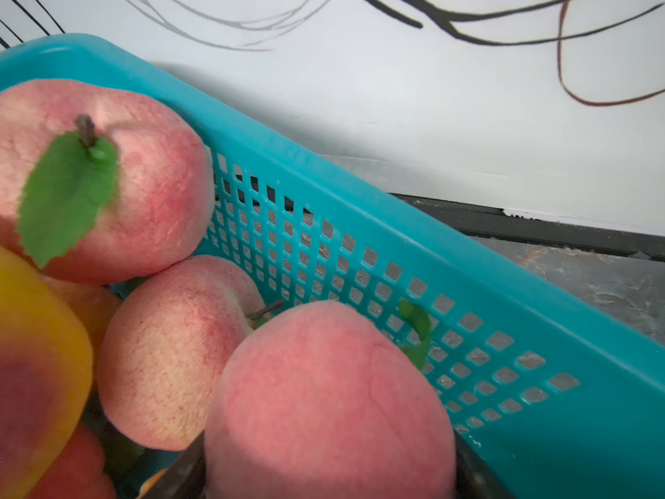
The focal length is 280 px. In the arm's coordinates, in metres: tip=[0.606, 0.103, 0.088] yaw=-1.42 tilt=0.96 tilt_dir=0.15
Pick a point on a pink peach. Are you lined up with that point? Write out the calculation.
Pink peach: pixel (326, 389)
Spot straight below the gripper: (329, 407)
Offset right in the picture ≈ -0.001 m
Offset up in the picture ≈ 0.003 m
Picture right, in the arm's axes = (cos(yaw), sin(yaw)) = (cos(-1.42), sin(-1.42)) = (0.150, -0.989)
Picture up, in the arm's axes = (-sin(yaw), cos(yaw)) = (0.989, 0.150)
Move = offset right * picture right + offset up * picture up = -0.001 * (0.150, -0.989) + 0.003 * (0.989, 0.150) = (0.003, 0.001) m
Target = tip + move = (0.606, 0.103) + (0.003, 0.001) = (0.609, 0.104) m
Distance to move = sqrt(0.003^2 + 0.001^2) = 0.003 m
Lined up (within 0.02 m)? 0.003 < 0.02, so yes
